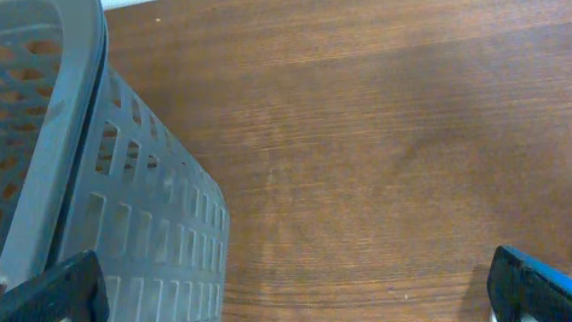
Query: How far must you still advance to be level with the grey basket @ x=53, y=172?
Result: That'd be 5.0 centimeters.
Query: Left/right offset of the grey basket @ x=53, y=172 with respect to the end effector?
Result: Best guess: 8.8 centimeters to the left.
